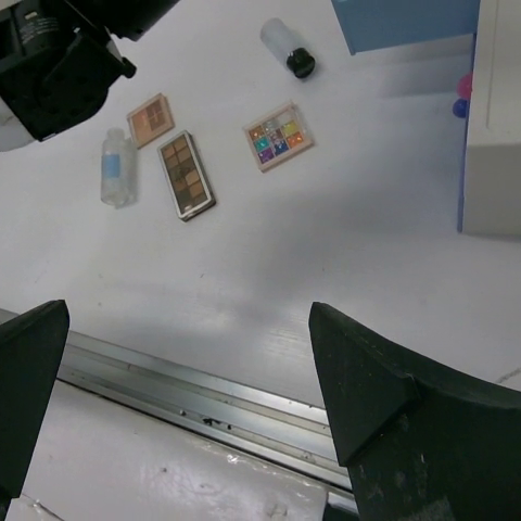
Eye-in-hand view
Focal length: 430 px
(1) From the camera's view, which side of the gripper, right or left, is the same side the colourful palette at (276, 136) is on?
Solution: right
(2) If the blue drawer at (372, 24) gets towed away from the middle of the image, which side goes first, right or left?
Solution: right
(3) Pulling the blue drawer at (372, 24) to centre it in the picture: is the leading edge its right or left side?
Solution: left
